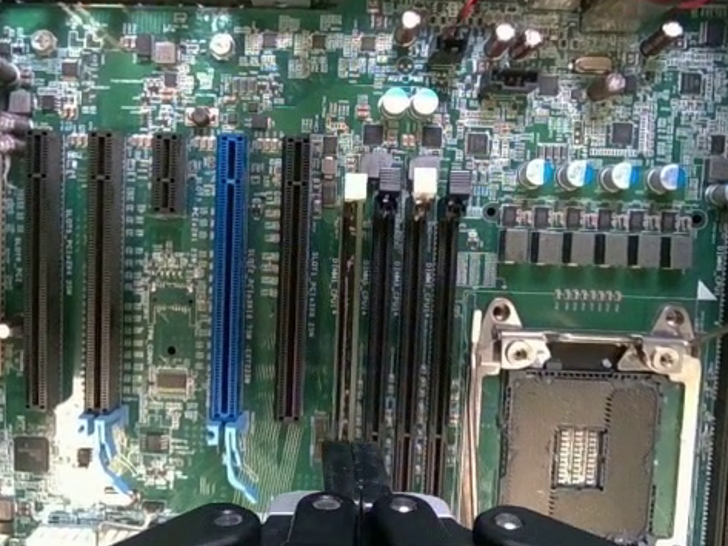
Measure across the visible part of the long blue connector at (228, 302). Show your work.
Physical size ≈ 8.9 cm
Opposite edges: (225, 422), (233, 133)
Size in pixels = √((233 - 225)² + (422 - 133)²) = 289 px
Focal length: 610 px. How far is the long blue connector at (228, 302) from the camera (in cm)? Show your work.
Depth = focal length × physical size / size in pixels = 610 × 8.9 / 289 = 18.8 cm
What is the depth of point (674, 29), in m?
0.178
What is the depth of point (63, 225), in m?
0.196
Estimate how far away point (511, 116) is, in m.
0.192
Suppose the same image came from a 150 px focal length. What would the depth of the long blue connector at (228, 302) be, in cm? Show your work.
Depth = focal length × physical size / size in pixels = 150 × 8.9 / 289 = 4.6 cm
